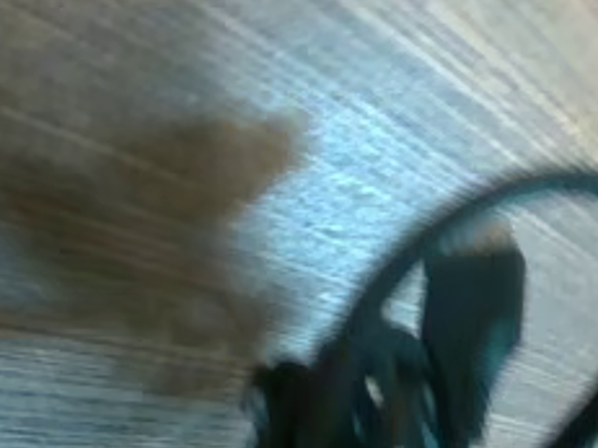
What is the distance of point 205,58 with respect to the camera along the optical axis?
16.3 centimetres

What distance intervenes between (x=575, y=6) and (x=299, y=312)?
0.114 metres

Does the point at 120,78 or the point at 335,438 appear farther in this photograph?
the point at 120,78

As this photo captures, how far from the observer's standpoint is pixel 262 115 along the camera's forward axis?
17.6 centimetres

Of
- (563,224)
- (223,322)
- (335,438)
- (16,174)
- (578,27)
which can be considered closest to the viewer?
(335,438)

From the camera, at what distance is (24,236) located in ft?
0.501

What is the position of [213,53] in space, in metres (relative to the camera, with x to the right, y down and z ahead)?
(-0.015, -0.031, 0.164)

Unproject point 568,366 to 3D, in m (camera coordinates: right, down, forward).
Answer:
(0.103, 0.054, 0.308)

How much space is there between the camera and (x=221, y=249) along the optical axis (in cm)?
18.1

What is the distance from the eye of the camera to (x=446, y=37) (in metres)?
0.201

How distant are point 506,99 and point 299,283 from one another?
77mm

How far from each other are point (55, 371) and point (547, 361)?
18.9cm

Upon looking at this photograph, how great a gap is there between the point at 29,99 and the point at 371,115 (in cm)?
7.8

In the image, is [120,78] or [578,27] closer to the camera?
[120,78]

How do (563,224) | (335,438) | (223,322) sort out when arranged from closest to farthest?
(335,438), (223,322), (563,224)

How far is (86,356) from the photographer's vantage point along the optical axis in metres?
0.169

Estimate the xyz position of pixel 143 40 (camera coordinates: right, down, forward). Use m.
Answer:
(-0.026, -0.032, 0.154)

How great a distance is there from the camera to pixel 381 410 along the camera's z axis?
133 millimetres

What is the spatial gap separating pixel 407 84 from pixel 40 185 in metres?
0.088

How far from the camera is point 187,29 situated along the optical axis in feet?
0.520

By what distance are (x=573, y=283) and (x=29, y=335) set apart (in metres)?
0.192

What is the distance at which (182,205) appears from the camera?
17.1 cm
